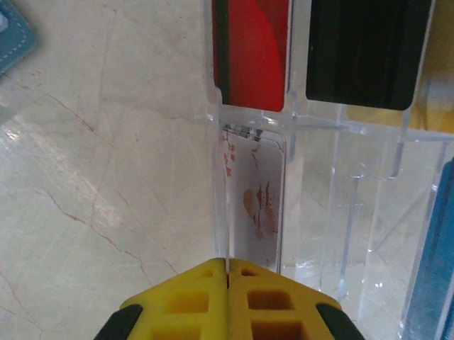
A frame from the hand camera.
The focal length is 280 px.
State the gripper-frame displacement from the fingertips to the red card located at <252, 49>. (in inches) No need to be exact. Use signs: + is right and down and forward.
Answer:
0, -3, 2
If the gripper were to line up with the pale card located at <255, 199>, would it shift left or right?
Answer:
right
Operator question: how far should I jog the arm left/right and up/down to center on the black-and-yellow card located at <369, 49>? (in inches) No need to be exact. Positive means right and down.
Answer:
2, -3
